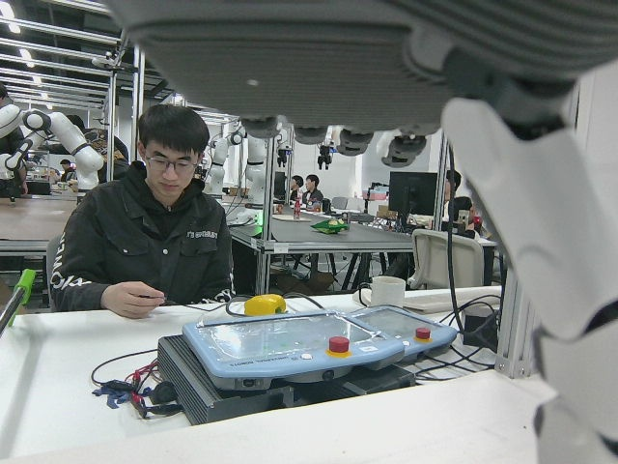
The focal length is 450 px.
Question: Out of the surface at (139, 414) and the surface at (416, 102), which one is the farther away? Tell me briefly.
Answer: The surface at (139, 414).

Question: Depth comparison between the surface at (175, 76) and the surface at (167, 263): which is farther? Tell me briefly.
Answer: Looks like the surface at (167, 263).

Question: Which would the camera see as farther away: the surface at (303, 66) or the surface at (81, 215)? Answer in a sentence.
Answer: The surface at (81, 215) sits farther back.

Question: What's the camera depth reading for the surface at (175, 173)? Tell me briefly.
Answer: Roughly 1298 mm from the viewpoint.

Question: What distance separates the surface at (303, 66) from the surface at (81, 215)? Tell me briefly.
Answer: About 1366 mm, straight-line.

Question: How long would a straight line from the surface at (175, 173) to the surface at (167, 263) be? Answer in a sentence.
Answer: I'd say 272 mm.

